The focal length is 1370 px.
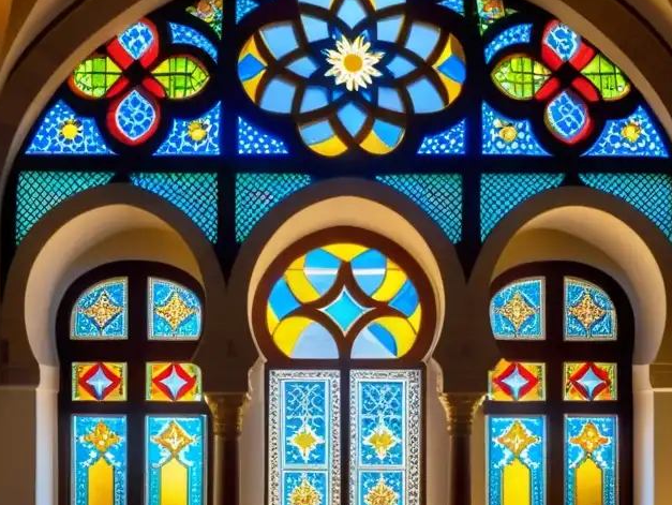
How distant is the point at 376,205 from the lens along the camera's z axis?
34.6 feet

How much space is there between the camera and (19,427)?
1024cm

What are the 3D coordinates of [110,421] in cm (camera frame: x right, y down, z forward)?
(-185, 139, 1121)

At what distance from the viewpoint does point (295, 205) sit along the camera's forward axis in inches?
412

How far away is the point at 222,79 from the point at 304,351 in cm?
234

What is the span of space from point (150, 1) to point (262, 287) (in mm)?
2447

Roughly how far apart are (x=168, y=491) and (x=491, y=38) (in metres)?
4.51

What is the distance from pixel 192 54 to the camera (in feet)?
35.7

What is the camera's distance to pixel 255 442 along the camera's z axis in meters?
11.2

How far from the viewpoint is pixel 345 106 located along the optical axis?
427 inches

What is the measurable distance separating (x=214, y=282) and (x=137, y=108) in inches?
60.5

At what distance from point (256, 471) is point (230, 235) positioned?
2035mm

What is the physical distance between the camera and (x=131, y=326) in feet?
37.2

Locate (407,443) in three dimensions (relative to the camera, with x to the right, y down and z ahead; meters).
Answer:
(0.60, 1.58, 11.27)

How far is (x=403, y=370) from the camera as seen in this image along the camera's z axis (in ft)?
37.3

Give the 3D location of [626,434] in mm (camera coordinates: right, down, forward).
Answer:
(2394, 1501, 11169)

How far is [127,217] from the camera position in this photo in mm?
10863

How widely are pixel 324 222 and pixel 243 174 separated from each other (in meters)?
0.94
